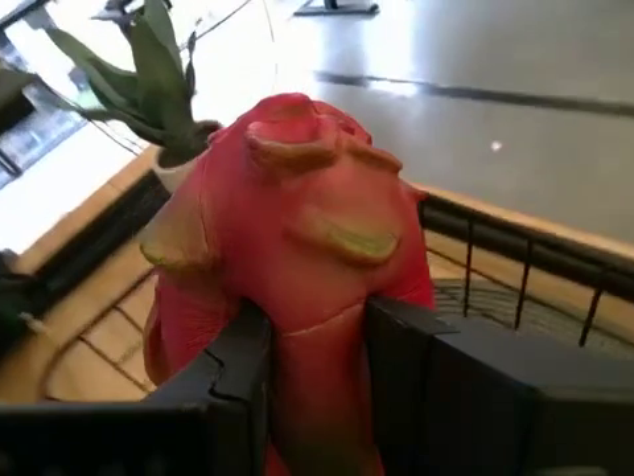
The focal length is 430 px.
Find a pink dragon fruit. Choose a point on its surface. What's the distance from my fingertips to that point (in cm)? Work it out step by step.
Where the fingertips would meet: at (309, 310), depth ≈ 10.9 cm
Pink dragon fruit: at (284, 230), depth ≈ 9.4 cm
Forward = object depth − fingertip depth = 9.4 − 10.9 = -1.5 cm
Right of the fingertips ≈ -0.7 cm
Down from the fingertips ≈ -2.0 cm
Total distance = √(forward² + right² + down²) = √((-1.5)² + (-0.7)² + (-2.0)²) = 2.6 cm
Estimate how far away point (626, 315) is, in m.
0.266
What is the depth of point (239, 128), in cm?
10.5
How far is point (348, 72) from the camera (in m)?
2.625
